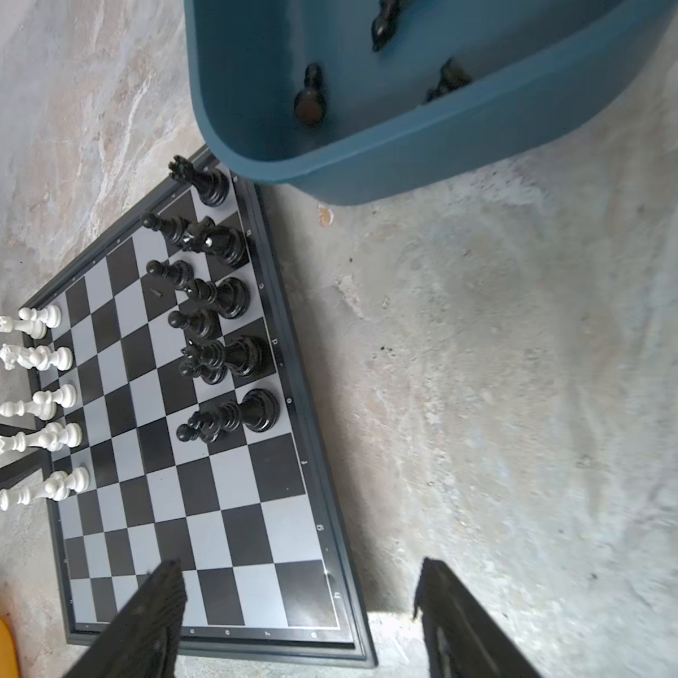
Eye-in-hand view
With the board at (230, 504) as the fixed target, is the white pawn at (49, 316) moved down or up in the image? Down
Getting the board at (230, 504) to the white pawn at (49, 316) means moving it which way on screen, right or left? Left
